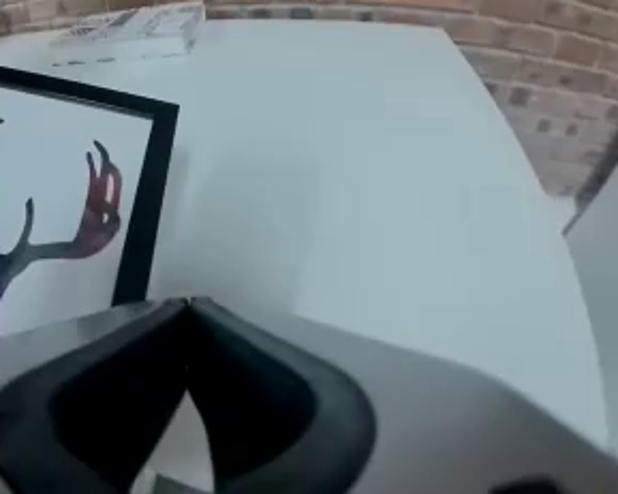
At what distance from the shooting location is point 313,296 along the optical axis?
0.22 m

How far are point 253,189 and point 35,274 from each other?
180 mm

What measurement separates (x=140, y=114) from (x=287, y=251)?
135 mm

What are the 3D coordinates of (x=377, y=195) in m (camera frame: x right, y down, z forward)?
(0.055, -0.039, 0.269)

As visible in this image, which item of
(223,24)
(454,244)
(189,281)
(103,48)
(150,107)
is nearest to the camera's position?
(150,107)

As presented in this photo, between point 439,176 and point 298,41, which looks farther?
point 298,41

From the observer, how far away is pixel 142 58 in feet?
1.23

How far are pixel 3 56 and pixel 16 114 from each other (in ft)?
2.02

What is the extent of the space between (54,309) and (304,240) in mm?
167

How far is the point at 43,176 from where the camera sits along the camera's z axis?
0.379ft

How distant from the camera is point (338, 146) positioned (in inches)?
11.73

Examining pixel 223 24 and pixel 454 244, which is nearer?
pixel 454 244

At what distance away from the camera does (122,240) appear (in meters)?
0.13

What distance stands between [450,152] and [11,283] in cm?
34.4

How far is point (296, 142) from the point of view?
11.64 inches

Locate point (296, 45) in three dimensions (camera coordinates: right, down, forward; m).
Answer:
(-0.002, -0.287, 0.418)

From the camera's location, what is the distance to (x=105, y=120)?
0.451 feet

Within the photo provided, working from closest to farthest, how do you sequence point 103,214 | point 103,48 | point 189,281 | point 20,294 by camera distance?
point 20,294, point 103,214, point 189,281, point 103,48

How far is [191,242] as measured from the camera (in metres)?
0.23

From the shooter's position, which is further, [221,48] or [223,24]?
[223,24]

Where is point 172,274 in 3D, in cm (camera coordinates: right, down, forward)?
(-9.0, 2.2, 21.0)

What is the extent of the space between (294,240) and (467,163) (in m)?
0.18

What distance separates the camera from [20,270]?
10.2 centimetres
